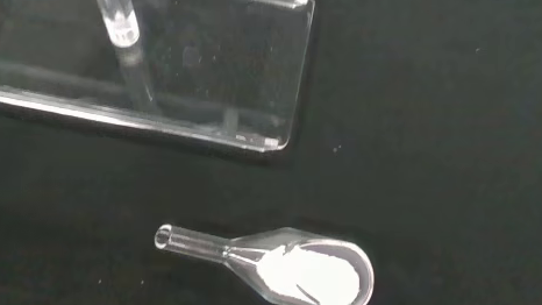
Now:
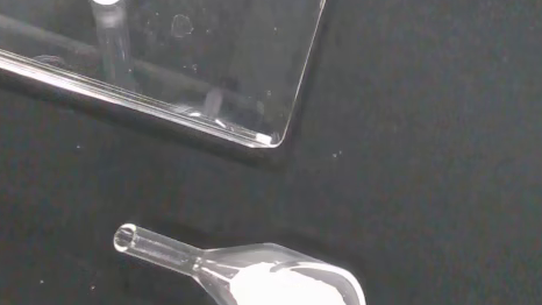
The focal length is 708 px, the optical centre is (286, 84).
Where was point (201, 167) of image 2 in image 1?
[222, 172]
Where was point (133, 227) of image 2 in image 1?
[169, 227]
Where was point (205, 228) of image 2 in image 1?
[230, 223]
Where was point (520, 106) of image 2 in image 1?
[493, 88]
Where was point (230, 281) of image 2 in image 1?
[257, 263]
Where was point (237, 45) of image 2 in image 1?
[241, 66]
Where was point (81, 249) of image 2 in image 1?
[129, 252]
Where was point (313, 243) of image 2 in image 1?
[324, 226]
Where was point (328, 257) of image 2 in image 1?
[337, 235]
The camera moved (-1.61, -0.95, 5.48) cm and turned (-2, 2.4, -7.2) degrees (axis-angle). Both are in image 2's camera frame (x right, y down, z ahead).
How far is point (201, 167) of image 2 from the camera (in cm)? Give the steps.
Match in image 1: (222, 172)
Lens distortion: small
Without the rotation = (222, 172) rotated by (2, -2.4, 7.2) degrees = (183, 137)
Disparity in y = 137 - 167 = -30 px
Pixels from centre = 137 - 84 = 53 px
Depth = (focal length · move down - pixels from centre · move ahead) / disparity = (708 · (-0.95) - 53 · 5.48) / (-30) = (-672.6 - 290.44) / (-30) = -963.04 / (-30) = 32.1 cm
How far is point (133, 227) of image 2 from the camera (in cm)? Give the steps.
Match in image 1: (169, 227)
Lens distortion: small
Without the rotation = (169, 227) rotated by (2, -2.4, 7.2) degrees = (124, 185)
Disparity in y = 185 - 227 = -42 px
Pixels from centre = 185 - 84 = 101 px
Depth = (focal length · move down - pixels from centre · move ahead) / disparity = (708 · (-0.95) - 101 · 5.48) / (-42) = (-672.6 - 553.48) / (-42) = -1226.08 / (-42) = 29.2 cm
